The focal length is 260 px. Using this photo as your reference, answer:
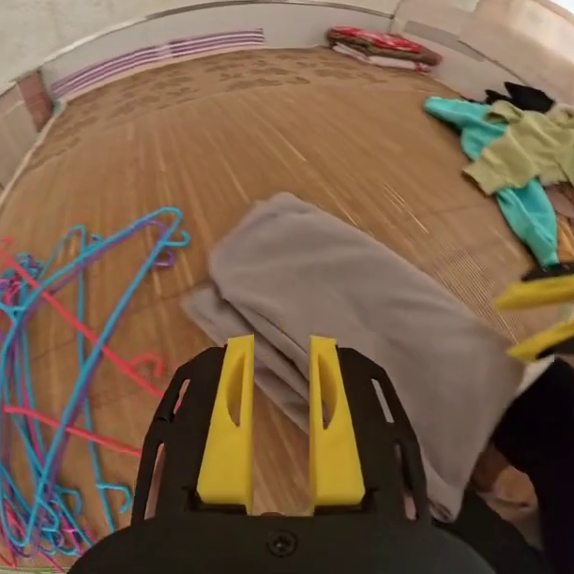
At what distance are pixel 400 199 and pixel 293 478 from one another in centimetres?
43.7

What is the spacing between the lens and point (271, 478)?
0.195m

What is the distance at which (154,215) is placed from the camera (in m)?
0.356

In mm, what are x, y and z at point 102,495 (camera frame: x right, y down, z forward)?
(-187, 194, 166)

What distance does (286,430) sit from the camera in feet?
0.725

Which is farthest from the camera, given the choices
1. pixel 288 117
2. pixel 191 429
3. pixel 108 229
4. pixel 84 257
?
pixel 288 117

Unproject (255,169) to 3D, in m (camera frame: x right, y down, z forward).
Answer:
(-0.055, -0.209, 0.450)

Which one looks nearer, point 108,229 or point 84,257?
point 84,257

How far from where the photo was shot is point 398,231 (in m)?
0.371

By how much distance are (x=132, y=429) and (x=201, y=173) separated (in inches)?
16.25

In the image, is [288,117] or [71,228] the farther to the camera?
[288,117]

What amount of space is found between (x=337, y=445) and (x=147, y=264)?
12.20 inches

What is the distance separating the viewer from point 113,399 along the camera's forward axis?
229 millimetres

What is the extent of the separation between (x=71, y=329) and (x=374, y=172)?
54.8cm

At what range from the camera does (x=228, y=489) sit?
0.053m

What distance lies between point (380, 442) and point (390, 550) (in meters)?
0.034

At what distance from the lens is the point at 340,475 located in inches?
2.25

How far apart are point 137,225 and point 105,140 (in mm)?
523

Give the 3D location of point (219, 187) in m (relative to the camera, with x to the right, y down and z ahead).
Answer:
(-0.110, -0.167, 0.420)

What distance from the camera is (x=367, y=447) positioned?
65 mm

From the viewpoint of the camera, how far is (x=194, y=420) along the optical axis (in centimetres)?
7.3

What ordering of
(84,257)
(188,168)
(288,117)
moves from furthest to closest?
1. (288,117)
2. (188,168)
3. (84,257)

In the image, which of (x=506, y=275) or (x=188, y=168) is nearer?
(x=506, y=275)
